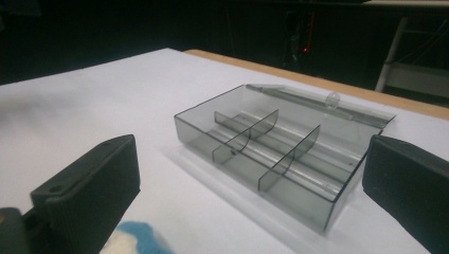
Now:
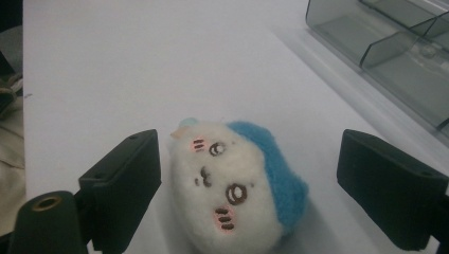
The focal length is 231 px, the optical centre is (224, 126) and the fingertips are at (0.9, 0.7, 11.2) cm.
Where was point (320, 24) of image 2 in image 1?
[190, 141]
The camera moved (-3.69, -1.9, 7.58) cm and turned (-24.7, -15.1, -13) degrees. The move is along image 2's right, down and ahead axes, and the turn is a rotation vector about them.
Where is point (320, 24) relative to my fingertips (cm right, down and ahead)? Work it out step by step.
Match in image 1: (190, 141)
Lens distortion: small
With the camera's turn undone = (190, 141) rotated by (24.7, 15.1, 13) degrees = (261, 36)
Disparity in x = 261 - 320 = -59 px
Pixels from centre = 261 - 224 = 37 px
Depth = (focal length × move right - pixels from centre × move ahead) / disparity = (231 × (-3.69) - 37 × 7.58) / (-59) = (-852.39 - 280.46) / (-59) = -1132.85 / (-59) = 19.2 cm
Right of the camera ≈ 8.1 cm
Down from the camera ≈ -8.6 cm
Offset = (right, down, depth) - fingertips = (8.1, -8.6, 19.2) - (0.9, 0.7, 11.2) = (7.2, -9.3, 8.0) cm
Between the fingers? no
